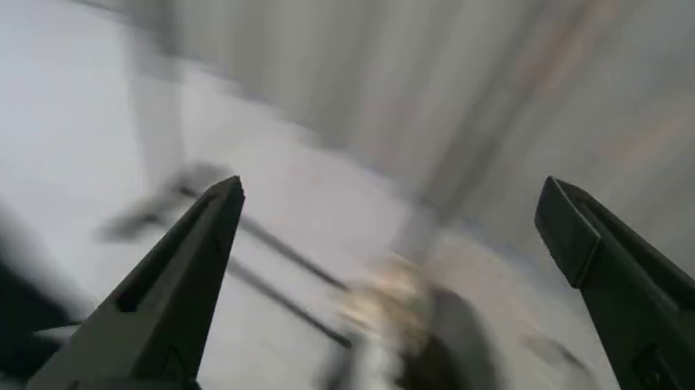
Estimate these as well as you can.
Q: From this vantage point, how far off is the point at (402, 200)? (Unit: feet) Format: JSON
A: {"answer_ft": 5.0}
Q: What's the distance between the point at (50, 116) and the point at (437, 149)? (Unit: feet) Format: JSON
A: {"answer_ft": 4.4}
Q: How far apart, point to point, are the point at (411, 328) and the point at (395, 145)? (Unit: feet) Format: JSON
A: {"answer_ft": 3.0}
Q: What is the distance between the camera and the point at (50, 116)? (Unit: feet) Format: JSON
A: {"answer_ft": 4.5}
